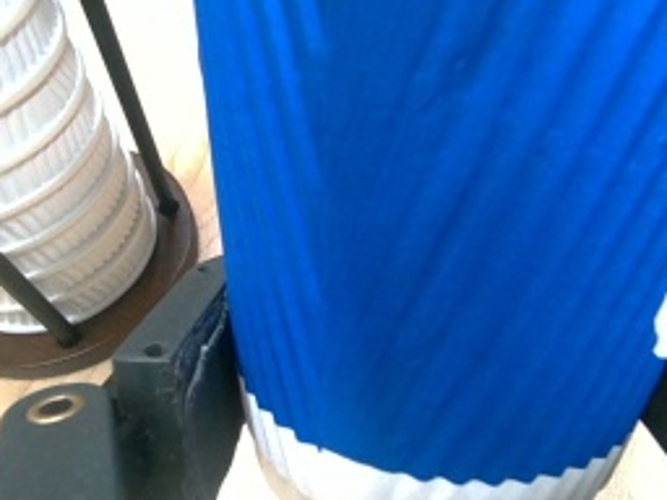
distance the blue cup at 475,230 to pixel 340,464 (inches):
1.3
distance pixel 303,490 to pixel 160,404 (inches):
0.8
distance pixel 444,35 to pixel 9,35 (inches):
5.4
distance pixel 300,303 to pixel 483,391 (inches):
0.8
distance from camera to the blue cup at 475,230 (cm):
4.7
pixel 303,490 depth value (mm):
72
